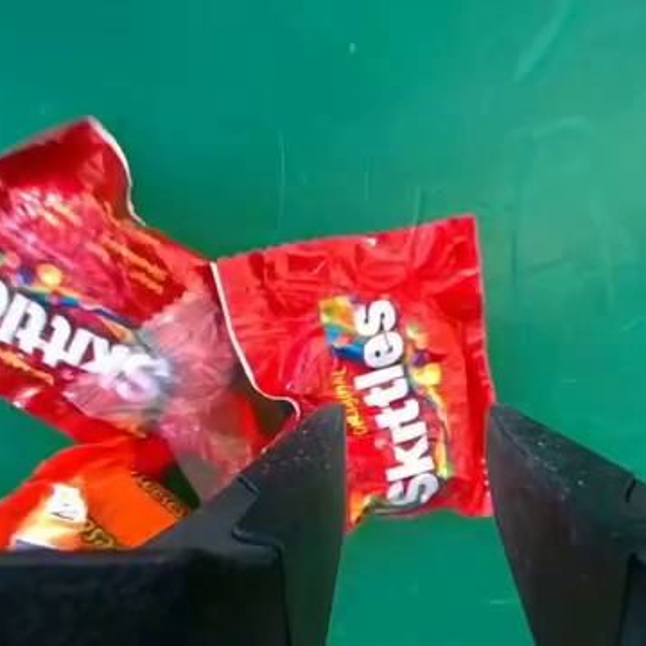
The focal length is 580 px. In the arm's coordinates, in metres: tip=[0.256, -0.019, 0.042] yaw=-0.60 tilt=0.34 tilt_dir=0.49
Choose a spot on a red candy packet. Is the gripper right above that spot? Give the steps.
Red candy packet: at (354, 307)
Spot straight below the gripper: (387, 400)
Error right in the image ≈ -0.007 m
Error up in the image ≈ 0.023 m
Image right, in the arm's axes = (cos(yaw), sin(yaw)) = (cos(-0.60), sin(-0.60)) = (0.825, -0.565)
Image up, in the arm's axes = (-sin(yaw), cos(yaw)) = (0.565, 0.825)
Move = error right × image right + error up × image up = -0.007 × (0.825, -0.565) + 0.023 × (0.565, 0.825) = (0.007, 0.023) m
New position = tip + move = (0.256, -0.019) + (0.007, 0.023) = (0.263, 0.004) m
Length of the move = √(0.007² + 0.023²) = 0.024 m
Lined up (within 0.02 m)? 0.024 ≥ 0.02, so no
